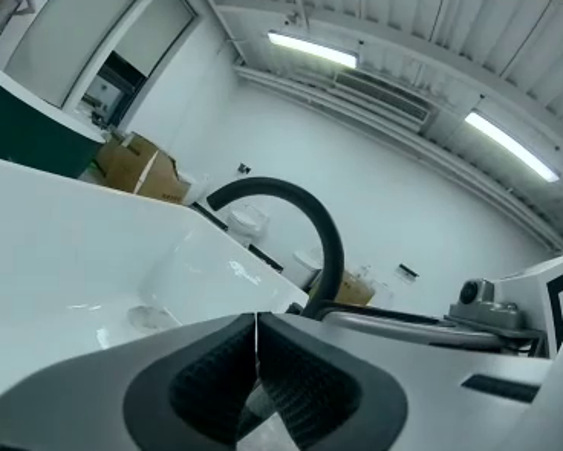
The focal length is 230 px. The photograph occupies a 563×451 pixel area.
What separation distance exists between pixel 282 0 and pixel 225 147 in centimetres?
247.9

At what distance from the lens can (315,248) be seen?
3307 mm

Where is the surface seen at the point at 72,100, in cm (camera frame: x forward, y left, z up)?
(174.6, 233.8, 137.6)

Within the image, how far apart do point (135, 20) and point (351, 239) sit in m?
4.00

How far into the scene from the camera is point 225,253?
108.1 centimetres

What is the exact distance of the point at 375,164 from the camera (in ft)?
10.69

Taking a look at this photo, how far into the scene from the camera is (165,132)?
10.278 feet

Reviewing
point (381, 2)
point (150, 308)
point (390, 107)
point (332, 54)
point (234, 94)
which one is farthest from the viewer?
point (234, 94)

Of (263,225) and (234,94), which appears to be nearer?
(263,225)

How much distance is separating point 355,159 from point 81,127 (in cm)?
336.1

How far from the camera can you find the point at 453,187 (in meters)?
2.98

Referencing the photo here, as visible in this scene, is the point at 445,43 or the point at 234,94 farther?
the point at 234,94

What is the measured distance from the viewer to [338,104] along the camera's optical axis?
3.02 m

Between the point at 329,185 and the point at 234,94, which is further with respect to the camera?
the point at 234,94

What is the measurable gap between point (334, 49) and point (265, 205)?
7.768 ft

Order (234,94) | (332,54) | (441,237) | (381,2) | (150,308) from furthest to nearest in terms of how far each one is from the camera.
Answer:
1. (234,94)
2. (441,237)
3. (332,54)
4. (381,2)
5. (150,308)

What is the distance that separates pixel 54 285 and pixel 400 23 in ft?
9.97

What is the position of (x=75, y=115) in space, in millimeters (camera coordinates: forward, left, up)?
(1914, 2429, 1268)

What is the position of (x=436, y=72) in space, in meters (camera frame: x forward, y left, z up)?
(1.921, -1.696, 1.553)

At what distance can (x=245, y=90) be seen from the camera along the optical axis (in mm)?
3854

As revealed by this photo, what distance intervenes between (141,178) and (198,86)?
211.8 cm

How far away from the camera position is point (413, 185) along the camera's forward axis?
122.66 inches

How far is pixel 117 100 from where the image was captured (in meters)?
2.44
